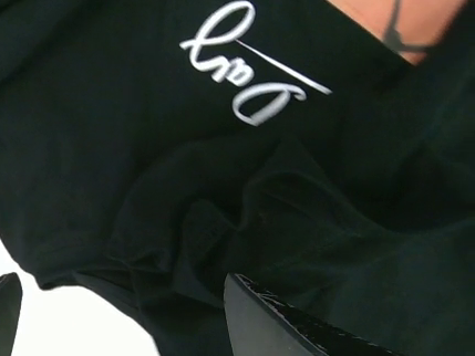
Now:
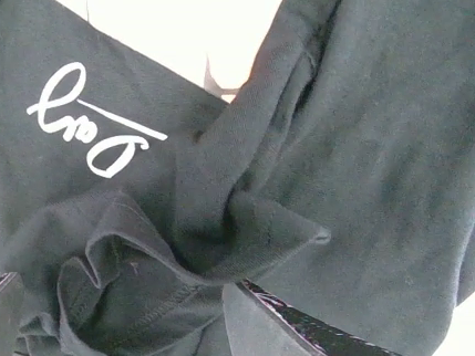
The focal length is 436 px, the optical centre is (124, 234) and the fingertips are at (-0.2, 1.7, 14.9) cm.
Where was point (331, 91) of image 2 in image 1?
out of view
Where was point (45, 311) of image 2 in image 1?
[166, 248]
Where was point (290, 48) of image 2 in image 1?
out of view
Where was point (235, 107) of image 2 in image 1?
[433, 63]
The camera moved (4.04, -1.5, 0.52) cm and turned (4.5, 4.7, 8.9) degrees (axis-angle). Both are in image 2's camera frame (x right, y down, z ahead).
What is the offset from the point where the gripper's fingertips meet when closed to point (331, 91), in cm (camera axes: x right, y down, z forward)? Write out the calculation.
Match in image 1: out of view, so can't triangulate
Depth by eye ≈ 14.3 cm
Right of the camera ≈ 6.9 cm
Down from the camera ≈ -4.8 cm
From the fingertips = (right, down, depth) - fingertips = (6.9, -4.8, 14.3) - (-0.2, 1.7, 14.9) = (7.1, -6.5, -0.6) cm
If I closed now, would that point be between the fingertips? no
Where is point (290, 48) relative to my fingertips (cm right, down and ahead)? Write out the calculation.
Match in image 1: out of view, so can't triangulate
Depth by eye ≈ 14.0 cm
Right of the camera = (x - centre x) · depth / focal length = (290 - 124) · 14.0 / 436 = 5.3 cm
Down from the camera = (y - centre y) · depth / focal length = (48 - 234) · 14.0 / 436 = -6.0 cm
From the fingertips = (right, down, depth) - fingertips = (5.3, -6.0, 14.0) - (-0.2, 1.7, 14.9) = (5.5, -7.7, -0.9) cm
If I closed now, would that point be between the fingertips? no
